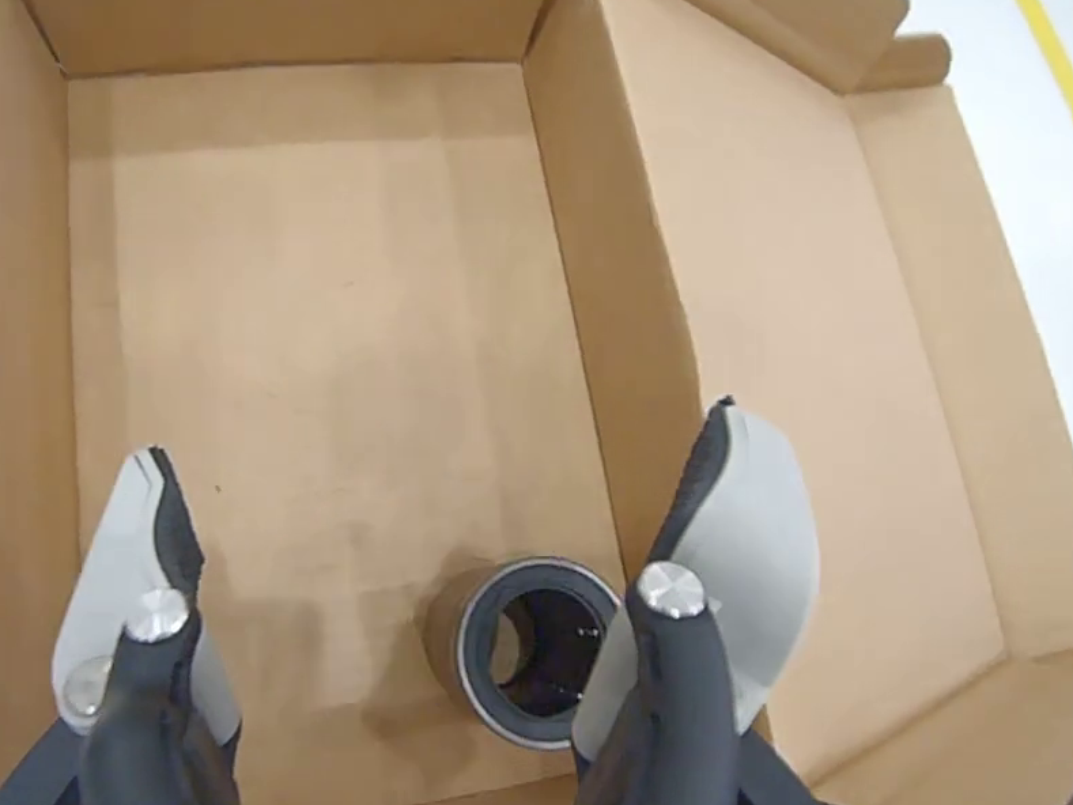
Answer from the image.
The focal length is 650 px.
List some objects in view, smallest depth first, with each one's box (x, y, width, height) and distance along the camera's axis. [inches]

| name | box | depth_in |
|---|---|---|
| gray metal part | [573, 407, 247, 353] | 3.6 |
| gray metal part | [453, 556, 166, 195] | 6.8 |
| black metal cylinder | [424, 558, 193, 191] | 9.6 |

